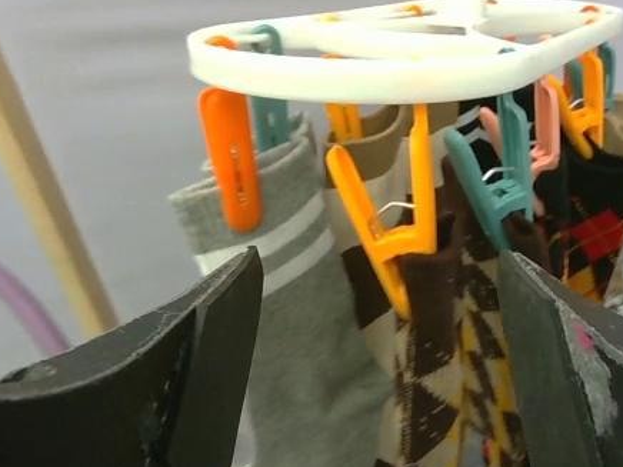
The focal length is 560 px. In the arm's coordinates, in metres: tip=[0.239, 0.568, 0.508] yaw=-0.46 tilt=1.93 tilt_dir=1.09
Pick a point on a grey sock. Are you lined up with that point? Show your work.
Grey sock: at (320, 392)
Going straight down, the gripper lands at: (392, 464)
Error right in the image ≈ -0.038 m
Error up in the image ≈ 0.084 m
Image right, in the arm's axes = (cos(yaw), sin(yaw)) = (cos(-0.46), sin(-0.46)) = (0.896, -0.444)
Image up, in the arm's axes = (-sin(yaw), cos(yaw)) = (0.444, 0.896)
Move = error right × image right + error up × image up = -0.038 × (0.896, -0.444) + 0.084 × (0.444, 0.896) = (0.003, 0.092) m
Target = tip + move = (0.239, 0.568) + (0.003, 0.092) = (0.242, 0.660) m
Distance to move = √(0.003² + 0.092²) = 0.092 m
Lined up (within 0.02 m)? 0.092 ≥ 0.02, so no
